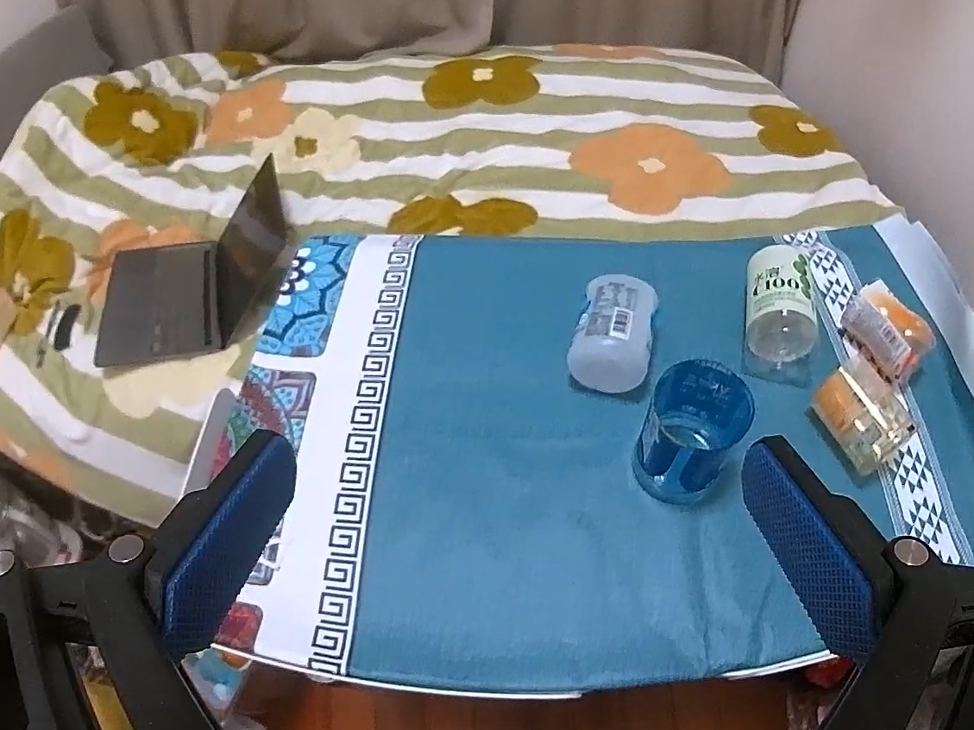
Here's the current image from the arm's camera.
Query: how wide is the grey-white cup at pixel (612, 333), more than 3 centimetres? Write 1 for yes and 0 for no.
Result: 1
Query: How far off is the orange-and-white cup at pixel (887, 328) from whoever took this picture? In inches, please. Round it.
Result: Looks like 15 inches.
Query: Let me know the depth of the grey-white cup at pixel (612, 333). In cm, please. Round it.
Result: Roughly 37 centimetres.
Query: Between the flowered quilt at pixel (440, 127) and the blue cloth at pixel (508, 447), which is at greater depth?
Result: The flowered quilt is further.
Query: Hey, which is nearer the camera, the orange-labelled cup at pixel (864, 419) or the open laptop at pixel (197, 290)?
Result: The nearer one is the orange-labelled cup.
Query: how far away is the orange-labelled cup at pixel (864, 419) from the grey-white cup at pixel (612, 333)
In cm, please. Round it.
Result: About 20 centimetres.
